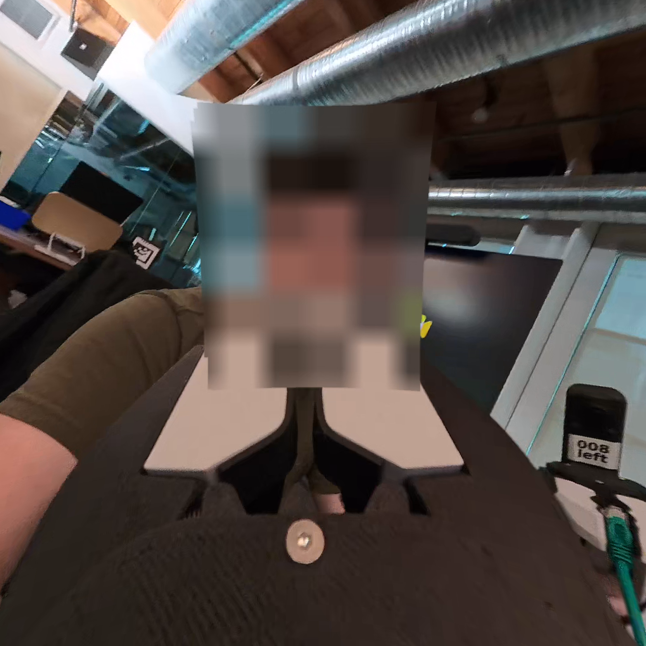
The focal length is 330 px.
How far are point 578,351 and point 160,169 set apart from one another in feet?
17.85

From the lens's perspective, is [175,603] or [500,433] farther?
[500,433]

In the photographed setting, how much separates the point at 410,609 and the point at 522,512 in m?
0.03

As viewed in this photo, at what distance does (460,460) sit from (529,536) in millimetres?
15

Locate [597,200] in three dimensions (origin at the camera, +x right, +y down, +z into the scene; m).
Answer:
(1.821, -0.831, 2.262)

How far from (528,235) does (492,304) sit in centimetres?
167.3

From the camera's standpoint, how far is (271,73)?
326.0 cm

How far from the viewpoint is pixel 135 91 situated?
12.011 feet

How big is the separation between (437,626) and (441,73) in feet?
8.03

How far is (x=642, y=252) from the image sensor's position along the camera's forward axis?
2604 millimetres

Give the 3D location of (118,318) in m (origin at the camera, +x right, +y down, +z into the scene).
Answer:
(-0.215, -0.006, 0.339)

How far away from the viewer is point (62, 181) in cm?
430.3

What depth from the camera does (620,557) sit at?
8.83 inches

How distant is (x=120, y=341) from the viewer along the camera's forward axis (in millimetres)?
323

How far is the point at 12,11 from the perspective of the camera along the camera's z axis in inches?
139.28

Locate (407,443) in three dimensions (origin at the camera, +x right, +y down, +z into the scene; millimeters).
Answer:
(17, 25, 71)

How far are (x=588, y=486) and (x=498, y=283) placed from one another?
1.51 metres

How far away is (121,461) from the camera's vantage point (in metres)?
0.07

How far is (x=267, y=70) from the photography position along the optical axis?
10.515 ft
